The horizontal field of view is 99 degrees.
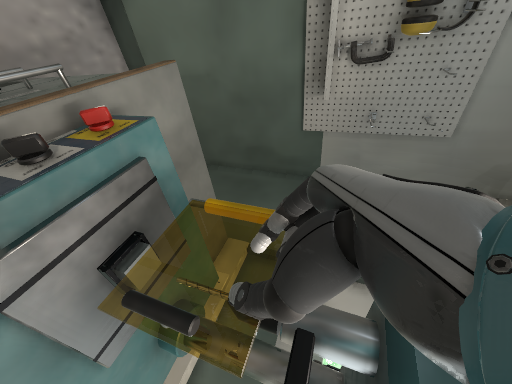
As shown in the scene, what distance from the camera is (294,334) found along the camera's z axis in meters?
0.216

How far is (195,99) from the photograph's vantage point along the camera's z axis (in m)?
1.262

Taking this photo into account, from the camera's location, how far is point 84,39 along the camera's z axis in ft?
3.491

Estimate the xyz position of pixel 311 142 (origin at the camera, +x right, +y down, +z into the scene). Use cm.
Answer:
(29.9, -26.7, 117.0)

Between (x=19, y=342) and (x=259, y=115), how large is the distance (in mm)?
1143

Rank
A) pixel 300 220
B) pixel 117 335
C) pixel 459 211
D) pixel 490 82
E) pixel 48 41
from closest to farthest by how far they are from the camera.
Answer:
pixel 459 211
pixel 300 220
pixel 117 335
pixel 490 82
pixel 48 41

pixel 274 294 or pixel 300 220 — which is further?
pixel 300 220

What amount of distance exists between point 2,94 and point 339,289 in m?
0.735

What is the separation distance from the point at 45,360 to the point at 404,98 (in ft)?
3.980

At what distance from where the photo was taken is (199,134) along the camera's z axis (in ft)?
4.632

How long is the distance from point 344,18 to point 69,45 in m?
1.217

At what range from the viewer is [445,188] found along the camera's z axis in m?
0.065

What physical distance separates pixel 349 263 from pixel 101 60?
154.7 cm

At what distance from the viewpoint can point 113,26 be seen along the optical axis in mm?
1159

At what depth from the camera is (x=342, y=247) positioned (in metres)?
0.079

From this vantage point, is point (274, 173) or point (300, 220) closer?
point (300, 220)

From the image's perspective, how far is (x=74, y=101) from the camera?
342mm

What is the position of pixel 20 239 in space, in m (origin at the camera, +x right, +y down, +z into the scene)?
(-0.235, 0.047, 0.217)

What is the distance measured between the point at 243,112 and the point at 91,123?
0.967 meters

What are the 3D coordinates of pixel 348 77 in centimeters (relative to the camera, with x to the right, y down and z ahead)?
(38.8, -48.1, 91.1)

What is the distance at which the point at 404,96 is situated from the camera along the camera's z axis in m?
0.883

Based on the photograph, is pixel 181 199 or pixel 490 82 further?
pixel 490 82

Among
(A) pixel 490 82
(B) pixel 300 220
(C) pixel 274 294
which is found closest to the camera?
(C) pixel 274 294
